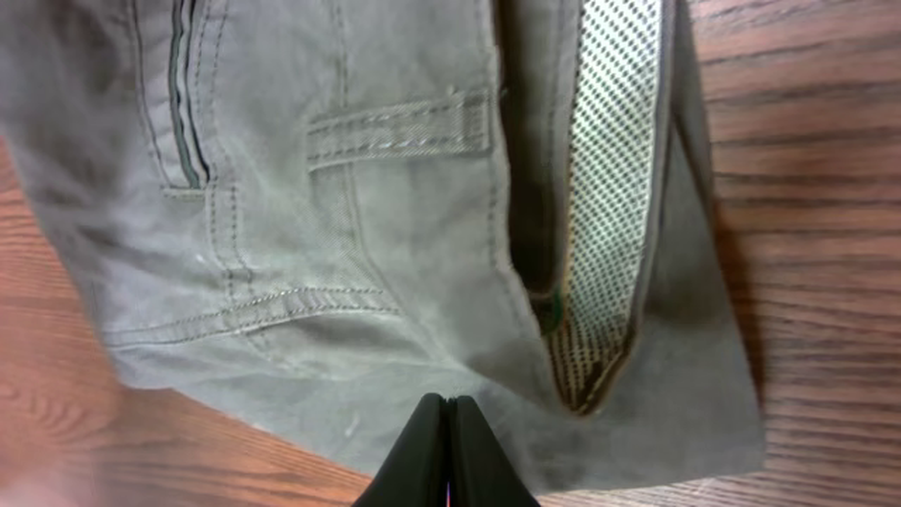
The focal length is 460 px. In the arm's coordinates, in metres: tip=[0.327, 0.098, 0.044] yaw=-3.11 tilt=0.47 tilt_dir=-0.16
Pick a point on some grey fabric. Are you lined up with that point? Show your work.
Grey fabric: at (304, 290)
Spot straight below the gripper: (484, 366)
Error right in the image ≈ -0.059 m
Error up in the image ≈ 0.008 m
Image right, in the arm's axes = (cos(yaw), sin(yaw)) = (cos(-3.11), sin(-3.11)) = (-1.000, -0.032)
Image up, in the arm's axes = (-sin(yaw), cos(yaw)) = (0.032, -1.000)
Move = error right × image right + error up × image up = -0.059 × (-1.000, -0.032) + 0.008 × (0.032, -1.000) = (0.059, -0.006) m
Goal = tip + move = (0.327, 0.098) + (0.059, -0.006) = (0.386, 0.092) m
Distance to move = √(0.059² + (-0.006)²) = 0.059 m
Lined up (within 0.02 m)? 0.059 ≥ 0.02, so no
